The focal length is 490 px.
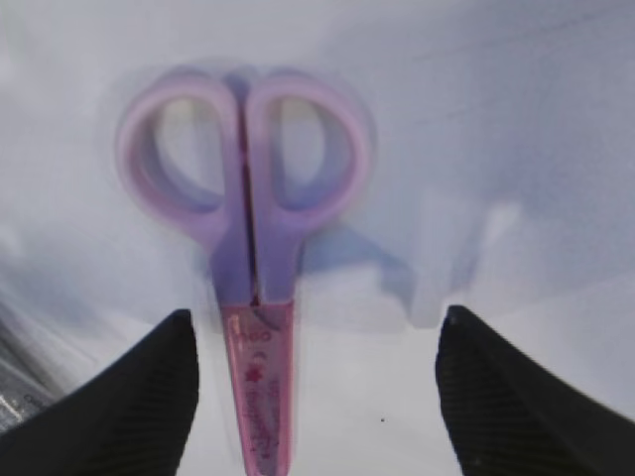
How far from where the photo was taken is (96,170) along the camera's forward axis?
109mm

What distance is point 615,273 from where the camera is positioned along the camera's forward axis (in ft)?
0.414

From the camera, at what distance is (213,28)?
9.6 centimetres

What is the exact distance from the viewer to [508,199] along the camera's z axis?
0.116 m

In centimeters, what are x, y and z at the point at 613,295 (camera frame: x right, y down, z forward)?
(7.8, 2.0, 13.0)

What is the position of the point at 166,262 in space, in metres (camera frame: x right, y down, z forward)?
(-0.038, 0.011, 0.121)

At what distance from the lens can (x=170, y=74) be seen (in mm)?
100

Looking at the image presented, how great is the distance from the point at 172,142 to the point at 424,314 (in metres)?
0.078

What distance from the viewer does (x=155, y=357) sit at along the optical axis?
0.093 metres

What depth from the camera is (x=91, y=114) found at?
0.339 ft

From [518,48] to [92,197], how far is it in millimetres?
98

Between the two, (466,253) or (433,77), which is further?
(466,253)

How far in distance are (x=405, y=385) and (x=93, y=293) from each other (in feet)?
0.293

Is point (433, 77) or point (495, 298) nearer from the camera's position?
point (433, 77)

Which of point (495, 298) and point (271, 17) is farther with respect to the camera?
point (495, 298)

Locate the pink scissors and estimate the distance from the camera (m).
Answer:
(250,258), 0.115 m

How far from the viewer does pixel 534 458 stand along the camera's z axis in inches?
2.84

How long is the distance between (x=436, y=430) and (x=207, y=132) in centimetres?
11.4
